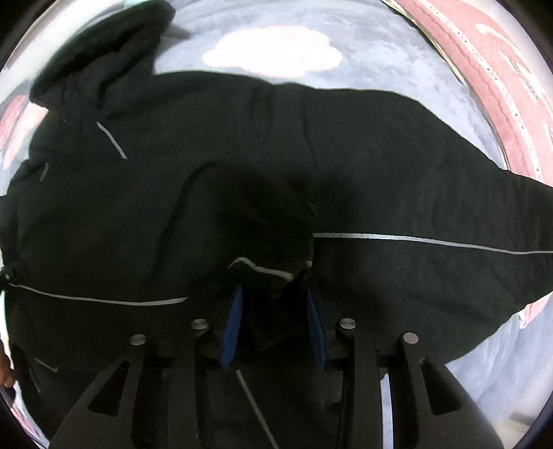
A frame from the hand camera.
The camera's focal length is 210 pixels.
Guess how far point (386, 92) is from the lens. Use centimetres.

Approximately 15.7 centimetres.

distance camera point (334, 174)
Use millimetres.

Point (334, 174) sits about 137 millimetres away.

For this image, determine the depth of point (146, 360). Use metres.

That's 0.053 metres.

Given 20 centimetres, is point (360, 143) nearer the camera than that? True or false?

True

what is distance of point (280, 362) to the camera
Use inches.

About 4.6 inches from the camera.

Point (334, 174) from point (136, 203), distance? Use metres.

Roughly 0.142 metres in a straight line.

